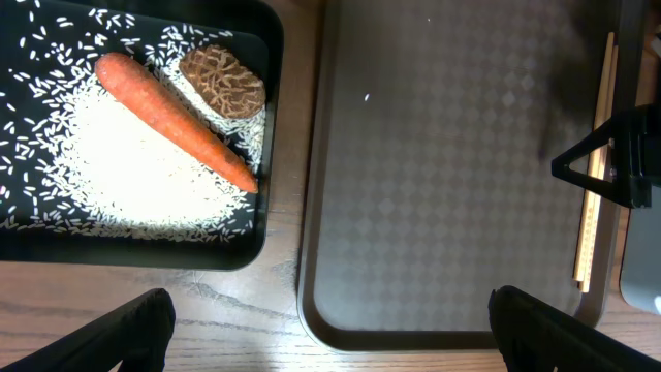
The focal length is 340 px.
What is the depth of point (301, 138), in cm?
27.3
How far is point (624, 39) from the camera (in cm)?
31.9
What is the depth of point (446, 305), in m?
0.306
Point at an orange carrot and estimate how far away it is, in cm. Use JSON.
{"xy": [134, 87], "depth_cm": 22.2}
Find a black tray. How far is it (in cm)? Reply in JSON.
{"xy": [242, 17], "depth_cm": 24.7}
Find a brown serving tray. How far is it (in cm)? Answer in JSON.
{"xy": [444, 215], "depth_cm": 30.0}
